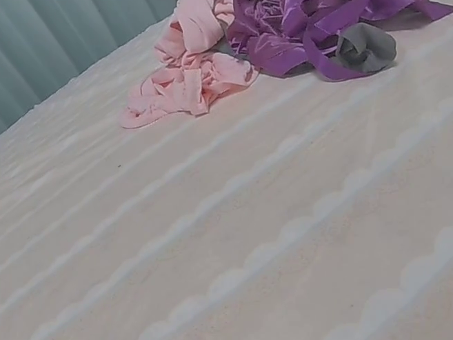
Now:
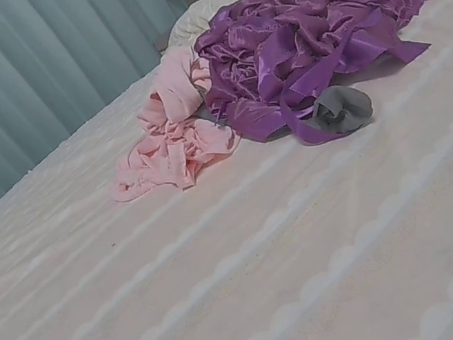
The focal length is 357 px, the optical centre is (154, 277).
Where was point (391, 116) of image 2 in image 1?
[414, 62]
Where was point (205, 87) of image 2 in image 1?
[228, 21]
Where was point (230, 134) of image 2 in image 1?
[248, 69]
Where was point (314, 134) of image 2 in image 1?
[336, 70]
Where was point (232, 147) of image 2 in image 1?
[249, 80]
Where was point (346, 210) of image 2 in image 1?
[363, 138]
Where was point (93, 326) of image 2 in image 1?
[93, 239]
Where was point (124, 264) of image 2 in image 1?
[129, 182]
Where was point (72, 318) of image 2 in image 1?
[71, 233]
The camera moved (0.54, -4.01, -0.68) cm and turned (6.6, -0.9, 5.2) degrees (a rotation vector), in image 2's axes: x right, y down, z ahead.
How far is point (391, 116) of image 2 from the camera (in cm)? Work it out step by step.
Same point in image 1: (414, 62)
Lens distortion: too large to triangulate
Depth by eye ≈ 28.7 cm
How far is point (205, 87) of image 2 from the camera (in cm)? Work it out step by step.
Same point in image 1: (228, 21)
Lens distortion: too large to triangulate
Depth by eye ≈ 45.5 cm
